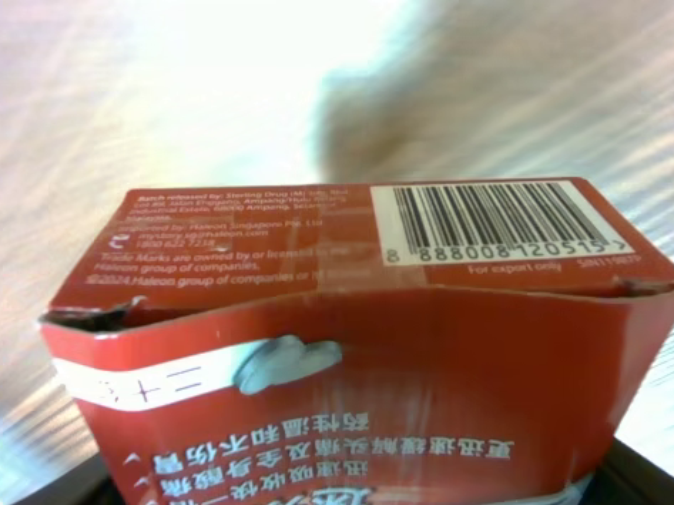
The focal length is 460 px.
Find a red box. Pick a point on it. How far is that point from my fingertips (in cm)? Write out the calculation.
Where the fingertips would meet: pixel (362, 424), depth ~ 9.5 cm
Red box: pixel (344, 348), depth ~ 5.2 cm
Forward = object depth - fingertip depth = 5.2 - 9.5 = -4.3 cm
Right of the fingertips ~ -0.2 cm
Down from the fingertips ~ -2.4 cm
Distance = sqrt(forward**2 + right**2 + down**2) = sqrt((-4.3)**2 + (-0.2)**2 + (-2.4)**2) = 4.9 cm
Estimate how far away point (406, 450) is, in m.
0.061
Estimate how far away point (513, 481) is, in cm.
6.4
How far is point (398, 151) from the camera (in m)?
0.155
